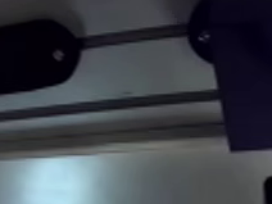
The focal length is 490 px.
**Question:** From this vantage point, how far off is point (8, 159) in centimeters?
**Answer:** 38 centimeters

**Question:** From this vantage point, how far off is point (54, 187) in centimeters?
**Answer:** 39 centimeters

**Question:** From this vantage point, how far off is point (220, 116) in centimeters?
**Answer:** 33 centimeters

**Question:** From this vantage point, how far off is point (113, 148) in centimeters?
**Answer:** 35 centimeters

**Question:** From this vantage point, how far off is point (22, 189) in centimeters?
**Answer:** 40 centimeters

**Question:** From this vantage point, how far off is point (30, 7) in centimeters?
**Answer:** 31 centimeters

